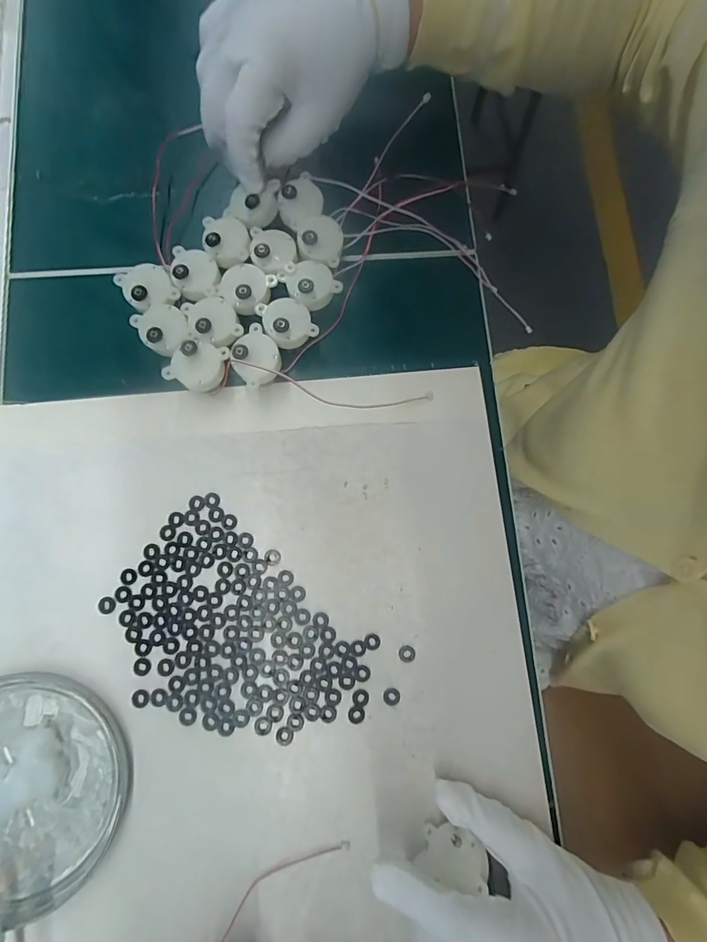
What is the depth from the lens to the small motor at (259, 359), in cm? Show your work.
Edges: (238, 338), (272, 381)
Real size parallel to the image plane ≈ 3.8 cm
Size in the image = √((272 − 238)² + (381 − 338)²) = 55 px
Focal length ≈ 430 px
Distance = focal length × real size / size in the image = 430 × 3.8 / 55 = 29.7 cm
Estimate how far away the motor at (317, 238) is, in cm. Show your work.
Edges: (329, 217), (329, 268)
Real size parallel to the image plane ≈ 3.7 cm
Size in the image = 268 − 217 = 51 px
Distance = focal length × real size / size in the image = 430 × 3.7 / 51 = 31.2 cm
